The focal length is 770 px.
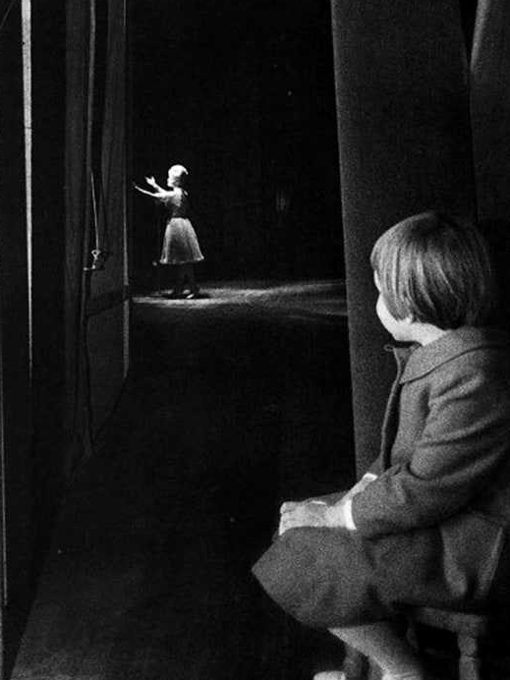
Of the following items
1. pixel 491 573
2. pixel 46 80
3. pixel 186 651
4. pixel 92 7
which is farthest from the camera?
pixel 92 7

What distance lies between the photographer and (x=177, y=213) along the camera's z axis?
6.36 meters

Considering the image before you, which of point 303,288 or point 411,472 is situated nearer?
point 411,472

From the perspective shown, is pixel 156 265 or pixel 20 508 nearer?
pixel 20 508

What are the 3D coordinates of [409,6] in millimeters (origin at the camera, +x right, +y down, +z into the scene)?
(308, -666, 1487)

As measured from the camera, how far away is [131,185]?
14.3 feet

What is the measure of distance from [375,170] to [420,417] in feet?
1.99

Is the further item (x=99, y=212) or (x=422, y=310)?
(x=99, y=212)

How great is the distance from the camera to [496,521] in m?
1.06

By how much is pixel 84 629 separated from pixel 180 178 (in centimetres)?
514

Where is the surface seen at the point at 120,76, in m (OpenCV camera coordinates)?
(-0.63, -1.24, 3.56)

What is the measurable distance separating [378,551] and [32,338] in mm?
1343

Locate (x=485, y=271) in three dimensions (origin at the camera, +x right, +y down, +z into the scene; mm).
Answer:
(329, -97, 1082)

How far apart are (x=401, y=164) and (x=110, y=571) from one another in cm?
133

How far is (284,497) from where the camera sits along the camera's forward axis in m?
2.66

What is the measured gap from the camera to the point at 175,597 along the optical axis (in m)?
1.97

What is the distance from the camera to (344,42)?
4.93 ft

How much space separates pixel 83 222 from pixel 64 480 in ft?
2.76

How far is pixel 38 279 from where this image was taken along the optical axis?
2.17 m

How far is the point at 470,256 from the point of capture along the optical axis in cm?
107

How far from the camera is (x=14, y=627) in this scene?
184 centimetres

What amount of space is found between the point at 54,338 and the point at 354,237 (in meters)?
1.19

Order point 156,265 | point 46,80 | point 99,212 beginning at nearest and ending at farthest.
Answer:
point 46,80
point 99,212
point 156,265
